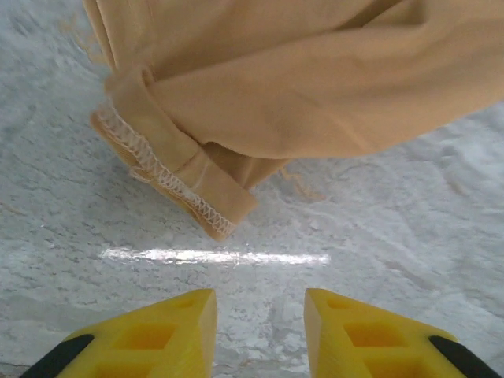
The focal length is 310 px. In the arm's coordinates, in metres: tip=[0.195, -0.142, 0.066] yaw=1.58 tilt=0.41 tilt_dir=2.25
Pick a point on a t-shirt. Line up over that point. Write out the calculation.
T-shirt: pixel (315, 87)
Spot straight below the gripper: (224, 245)
Gap right in the image ≈ 0.036 m
Gap up in the image ≈ 0.068 m
Image right, in the arm's axes = (cos(yaw), sin(yaw)) = (cos(1.58), sin(1.58)) = (-0.009, 1.000)
Image up, in the arm's axes = (-sin(yaw), cos(yaw)) = (-1.000, -0.009)
Move = gap right × image right + gap up × image up = 0.036 × (-0.009, 1.000) + 0.068 × (-1.000, -0.009) = (-0.068, 0.035) m
New position = tip + move = (0.195, -0.142) + (-0.068, 0.035) = (0.127, -0.107) m
Distance to move = √((-0.068)² + 0.035²) = 0.076 m
Lined up before moving (within 0.02 m)? 0.076 ≥ 0.02, so no
